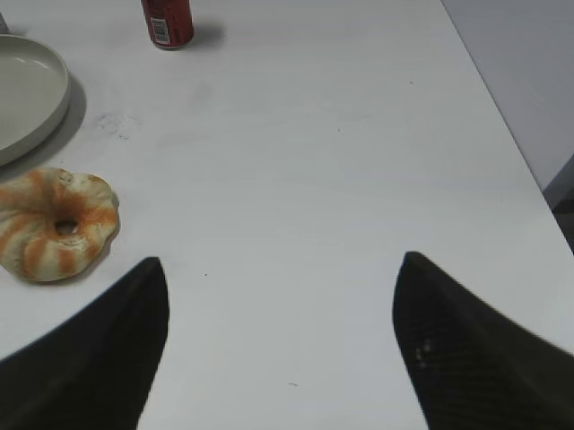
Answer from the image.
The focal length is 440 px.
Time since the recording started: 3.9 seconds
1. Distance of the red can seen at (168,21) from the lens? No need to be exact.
~53 centimetres
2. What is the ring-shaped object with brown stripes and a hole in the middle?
A ring-shaped bread or doughnut
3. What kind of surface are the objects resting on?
A plain white tabletop
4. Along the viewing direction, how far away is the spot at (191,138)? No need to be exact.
~47 centimetres
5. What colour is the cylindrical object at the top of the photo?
Dark red
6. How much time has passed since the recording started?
3.9 seconds have passed since the recording started.
